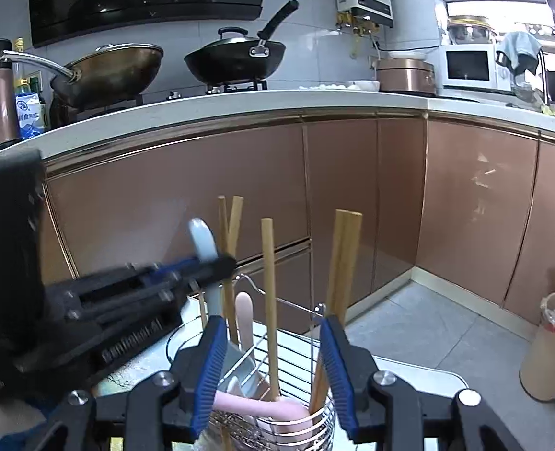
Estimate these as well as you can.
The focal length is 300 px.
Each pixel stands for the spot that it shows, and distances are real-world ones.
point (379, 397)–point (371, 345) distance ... 0.978 metres
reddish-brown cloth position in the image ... not in this picture
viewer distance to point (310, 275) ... 0.820 metres
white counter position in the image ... (230, 107)
